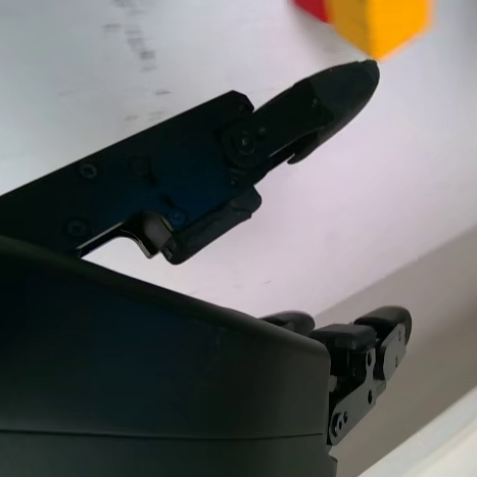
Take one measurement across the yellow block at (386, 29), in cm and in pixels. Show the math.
Actual span ≈ 5.8 cm
Endpoints: (336, 29), (423, 29)
Span in the image = 423 − 336 = 87 px
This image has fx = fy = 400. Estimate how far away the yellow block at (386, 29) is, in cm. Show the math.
Depth = focal length × actual span ÷ span in the image = 400 × 5.8 ÷ 87 = 26.7 cm
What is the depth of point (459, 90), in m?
0.502
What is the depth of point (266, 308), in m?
0.631
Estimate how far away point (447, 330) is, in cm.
92.4
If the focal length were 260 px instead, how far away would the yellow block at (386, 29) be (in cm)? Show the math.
Depth = focal length × actual span ÷ span in the image = 260 × 5.8 ÷ 87 = 17.3 cm
